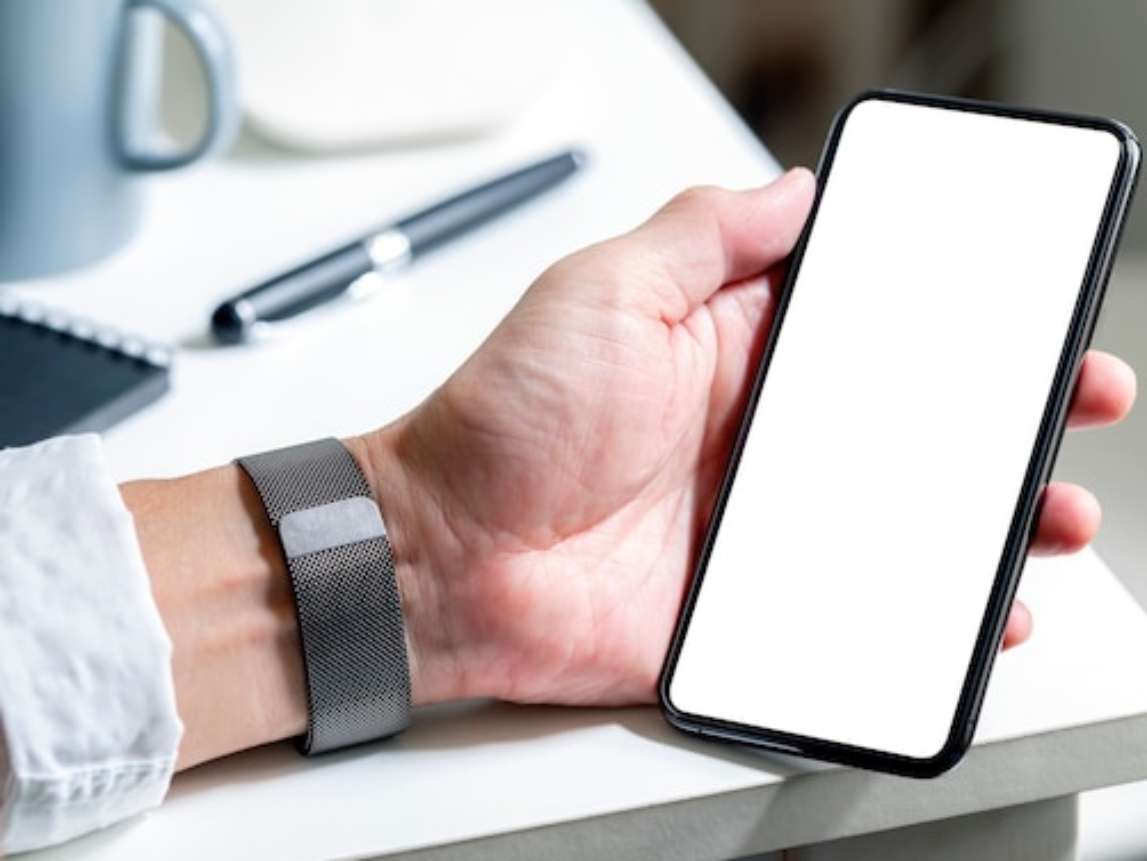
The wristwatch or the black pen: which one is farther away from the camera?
The black pen

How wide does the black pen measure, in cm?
~1.0 cm

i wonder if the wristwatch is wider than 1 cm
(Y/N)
Y

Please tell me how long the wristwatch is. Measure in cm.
~6.4 cm

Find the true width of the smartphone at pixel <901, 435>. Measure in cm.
~6.6 cm

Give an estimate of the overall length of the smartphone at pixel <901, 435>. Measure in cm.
~14.6 cm

